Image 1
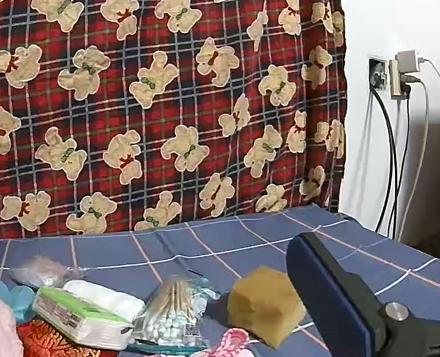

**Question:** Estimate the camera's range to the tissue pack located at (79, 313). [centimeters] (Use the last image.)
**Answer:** That's 21 cm.

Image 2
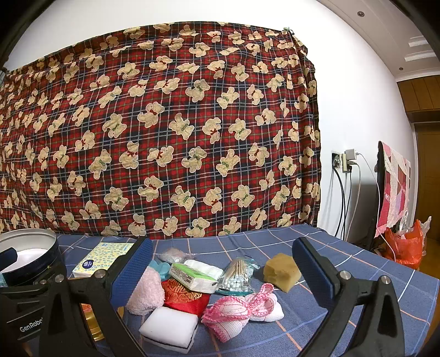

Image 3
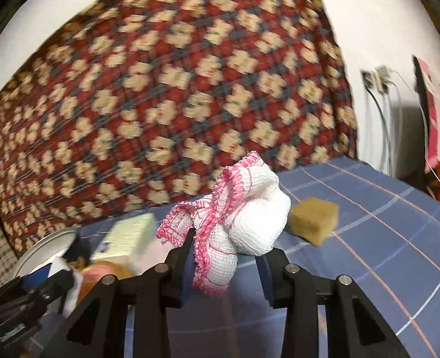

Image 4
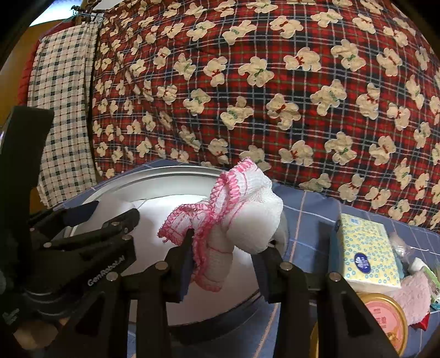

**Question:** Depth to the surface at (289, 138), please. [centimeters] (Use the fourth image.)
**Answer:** Close to 33 cm.

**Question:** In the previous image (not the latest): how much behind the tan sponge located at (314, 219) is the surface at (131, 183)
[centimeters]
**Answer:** 25 cm.

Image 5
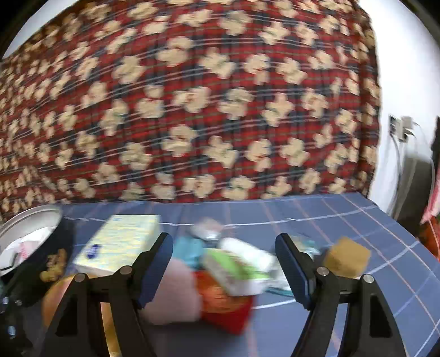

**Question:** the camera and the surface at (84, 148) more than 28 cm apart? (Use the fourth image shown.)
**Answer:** Yes

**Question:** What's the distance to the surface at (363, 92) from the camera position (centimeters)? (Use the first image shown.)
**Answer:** 72 cm from the camera.

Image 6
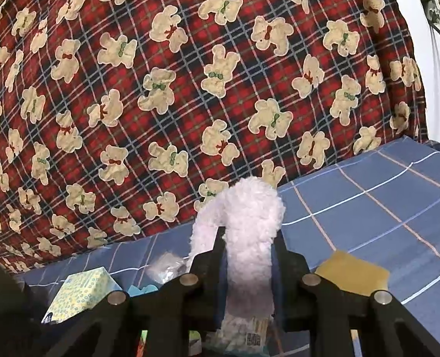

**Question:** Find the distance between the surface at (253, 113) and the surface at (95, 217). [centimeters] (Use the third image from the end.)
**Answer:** It's about 34 cm.

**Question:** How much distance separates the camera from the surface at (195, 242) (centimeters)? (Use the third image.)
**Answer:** Estimated at 10 cm.

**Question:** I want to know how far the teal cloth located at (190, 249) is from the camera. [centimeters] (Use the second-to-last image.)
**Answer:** It's 24 cm away.

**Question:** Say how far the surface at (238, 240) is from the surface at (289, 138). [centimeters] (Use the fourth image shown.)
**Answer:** 30 cm or so.

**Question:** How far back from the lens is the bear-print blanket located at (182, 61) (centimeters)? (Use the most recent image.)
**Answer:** Close to 34 cm.

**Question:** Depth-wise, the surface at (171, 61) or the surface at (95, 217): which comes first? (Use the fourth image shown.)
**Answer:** The surface at (95, 217) sits closer.

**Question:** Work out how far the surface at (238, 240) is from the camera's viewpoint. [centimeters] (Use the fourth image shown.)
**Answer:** About 9 cm.

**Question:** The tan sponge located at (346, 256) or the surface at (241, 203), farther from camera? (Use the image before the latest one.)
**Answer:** the surface at (241, 203)

